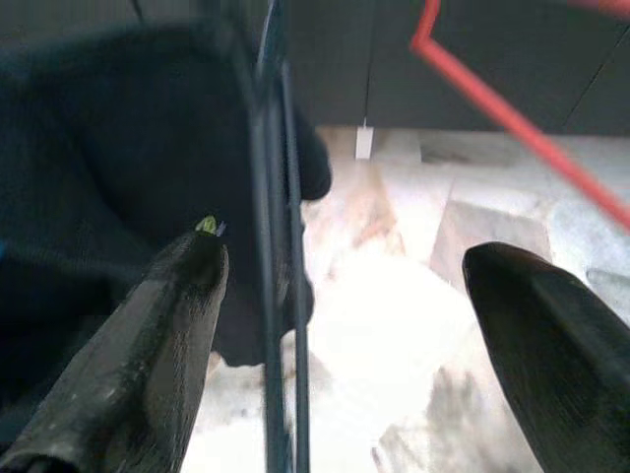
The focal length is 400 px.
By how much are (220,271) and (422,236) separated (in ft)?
2.84

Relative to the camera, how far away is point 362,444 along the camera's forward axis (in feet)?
2.36

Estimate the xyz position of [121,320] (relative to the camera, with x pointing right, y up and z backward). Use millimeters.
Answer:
(-31, -14, -62)

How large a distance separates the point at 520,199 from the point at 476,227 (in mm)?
136

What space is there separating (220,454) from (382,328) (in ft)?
1.27

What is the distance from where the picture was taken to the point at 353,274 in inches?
34.78

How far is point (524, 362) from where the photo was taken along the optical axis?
0.246ft

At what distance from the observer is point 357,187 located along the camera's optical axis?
99.0 centimetres

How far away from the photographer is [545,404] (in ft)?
0.23

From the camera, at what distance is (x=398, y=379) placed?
772 mm

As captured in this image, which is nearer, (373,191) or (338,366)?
(338,366)

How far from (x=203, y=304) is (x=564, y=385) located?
0.07 meters

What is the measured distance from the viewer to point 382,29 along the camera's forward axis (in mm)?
613

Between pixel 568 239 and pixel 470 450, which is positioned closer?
pixel 470 450

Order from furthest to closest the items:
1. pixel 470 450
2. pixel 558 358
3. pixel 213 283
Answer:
pixel 470 450
pixel 213 283
pixel 558 358

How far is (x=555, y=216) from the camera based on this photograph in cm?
92.5

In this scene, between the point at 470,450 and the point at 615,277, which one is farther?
the point at 615,277

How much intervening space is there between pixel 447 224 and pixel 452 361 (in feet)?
1.03

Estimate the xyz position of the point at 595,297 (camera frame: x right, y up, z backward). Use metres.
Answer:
(0.048, -0.011, -0.068)

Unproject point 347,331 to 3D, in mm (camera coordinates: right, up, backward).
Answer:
(61, -199, -823)

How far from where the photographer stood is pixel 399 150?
1.04 m

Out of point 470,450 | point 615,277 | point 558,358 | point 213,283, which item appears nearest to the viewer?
point 558,358

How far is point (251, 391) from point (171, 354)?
0.77 metres
